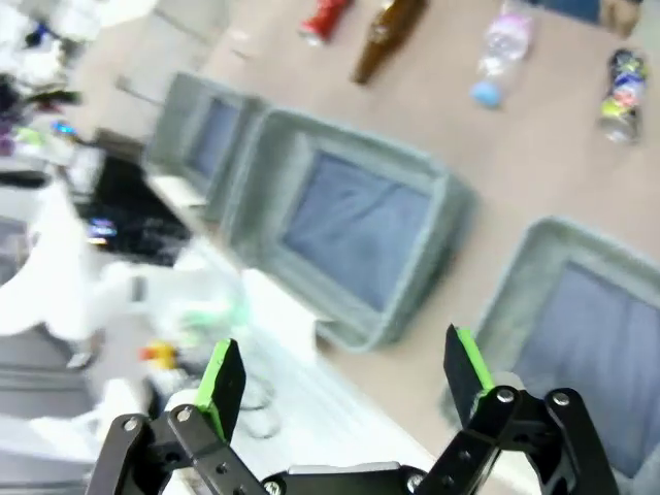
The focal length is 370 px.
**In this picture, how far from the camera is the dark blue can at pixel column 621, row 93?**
About 31.8 cm.

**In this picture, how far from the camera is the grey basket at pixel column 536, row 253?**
About 32.1 cm.

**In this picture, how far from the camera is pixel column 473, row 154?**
About 42.4 cm.

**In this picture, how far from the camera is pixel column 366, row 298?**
About 44.8 cm.

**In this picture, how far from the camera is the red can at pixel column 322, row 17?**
About 58.2 cm.

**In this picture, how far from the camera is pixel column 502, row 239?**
About 39.3 cm.

